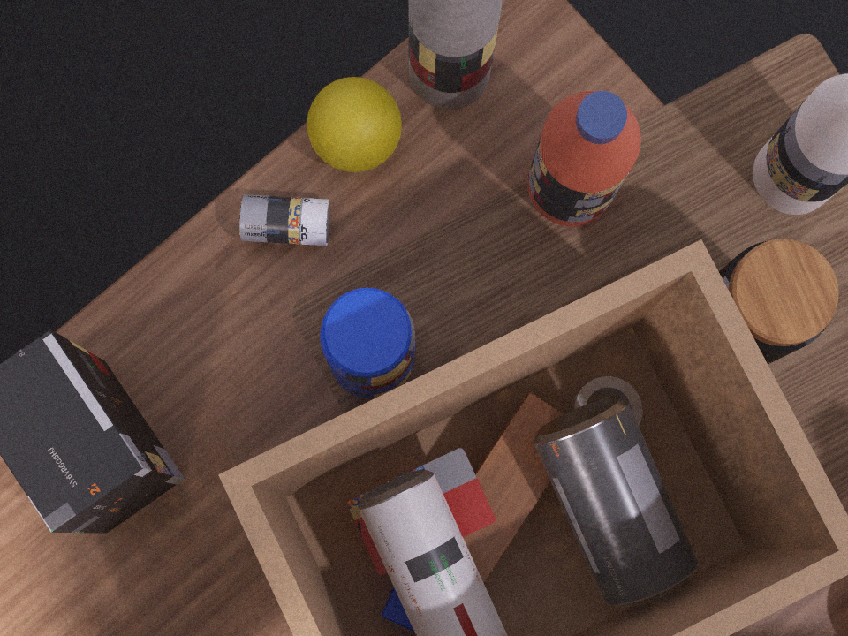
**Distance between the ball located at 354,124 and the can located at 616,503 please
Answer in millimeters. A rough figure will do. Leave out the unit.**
310

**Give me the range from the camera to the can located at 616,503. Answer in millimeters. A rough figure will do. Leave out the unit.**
888

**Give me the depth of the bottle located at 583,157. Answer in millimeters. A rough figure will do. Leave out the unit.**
892

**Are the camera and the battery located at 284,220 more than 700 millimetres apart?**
yes

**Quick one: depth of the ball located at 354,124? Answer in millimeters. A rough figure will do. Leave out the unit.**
971

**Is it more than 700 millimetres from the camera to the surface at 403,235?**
yes

